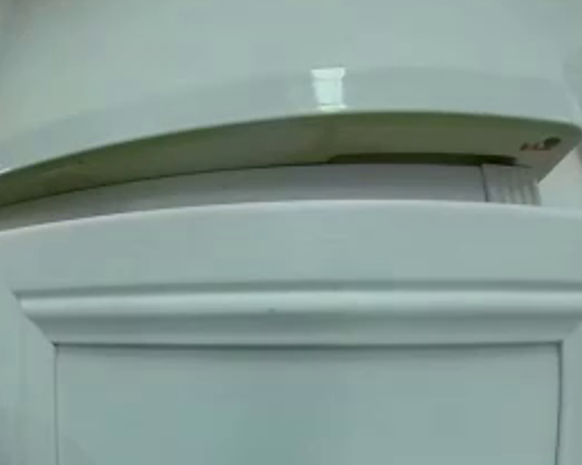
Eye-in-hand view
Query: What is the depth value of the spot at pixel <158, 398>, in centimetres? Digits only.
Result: 10.8
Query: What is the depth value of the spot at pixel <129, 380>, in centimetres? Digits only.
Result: 11.1
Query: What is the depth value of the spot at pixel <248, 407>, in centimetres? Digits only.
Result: 10.6
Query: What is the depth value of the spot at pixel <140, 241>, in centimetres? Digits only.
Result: 12.0
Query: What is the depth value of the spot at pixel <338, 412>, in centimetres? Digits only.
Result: 10.4
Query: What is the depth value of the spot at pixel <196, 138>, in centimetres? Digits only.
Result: 25.6
